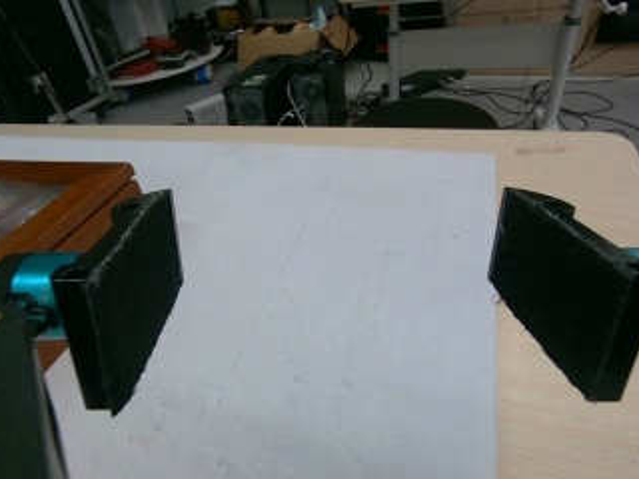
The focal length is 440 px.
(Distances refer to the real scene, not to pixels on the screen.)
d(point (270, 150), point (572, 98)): 2057 millimetres.
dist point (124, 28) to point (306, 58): 1604 millimetres.
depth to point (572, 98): 1993 millimetres.
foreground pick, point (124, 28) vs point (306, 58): Point (306, 58).
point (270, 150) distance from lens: 403 millimetres.
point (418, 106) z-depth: 1021 millimetres.
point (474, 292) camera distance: 242 millimetres.
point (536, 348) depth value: 216 millimetres.
